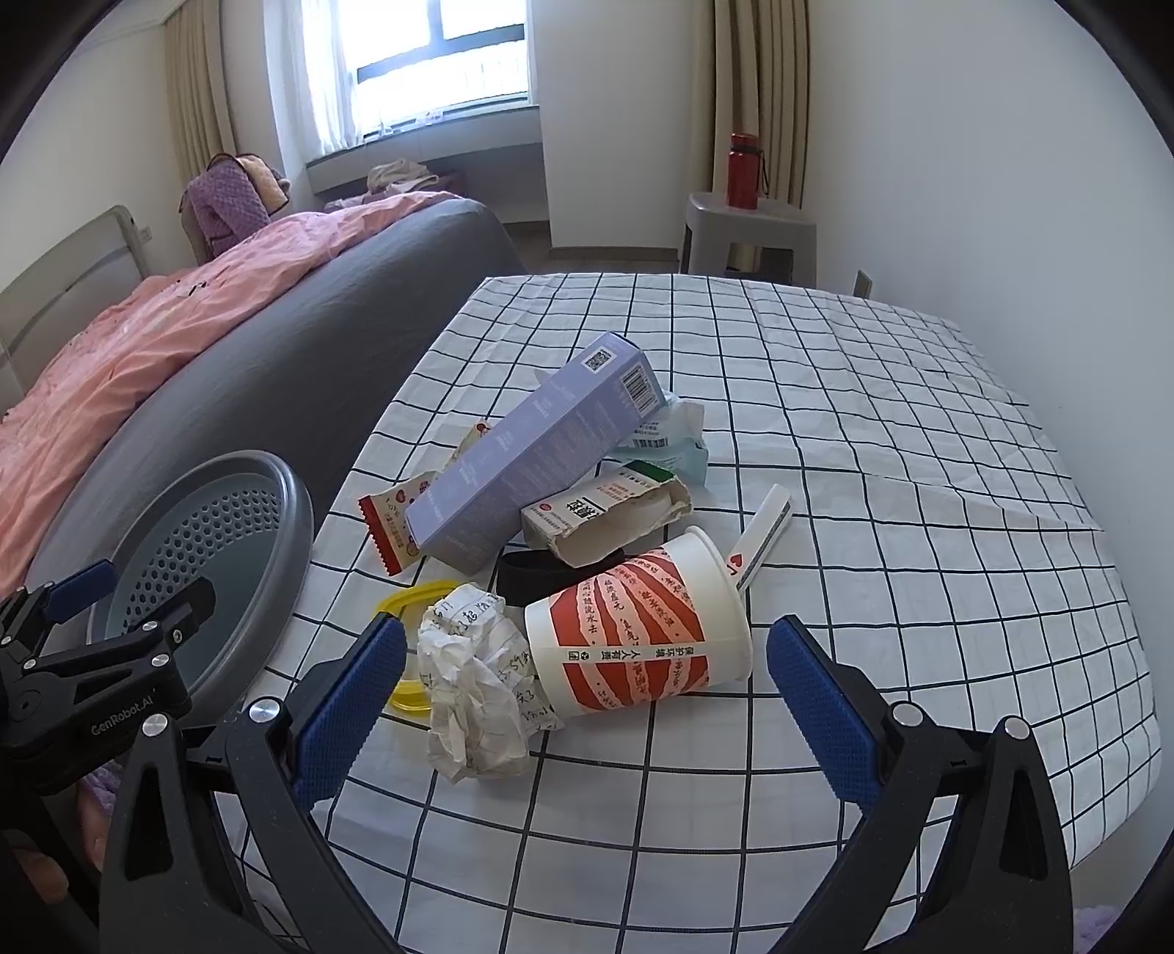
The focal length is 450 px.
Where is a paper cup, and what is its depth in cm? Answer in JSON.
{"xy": [654, 627], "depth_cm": 15.9}
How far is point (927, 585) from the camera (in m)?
0.217
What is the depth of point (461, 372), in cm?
38.9
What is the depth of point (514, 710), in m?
0.142
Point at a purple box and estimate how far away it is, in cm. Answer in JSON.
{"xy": [593, 402], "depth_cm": 21.8}
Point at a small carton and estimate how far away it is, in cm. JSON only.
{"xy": [613, 508], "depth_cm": 22.3}
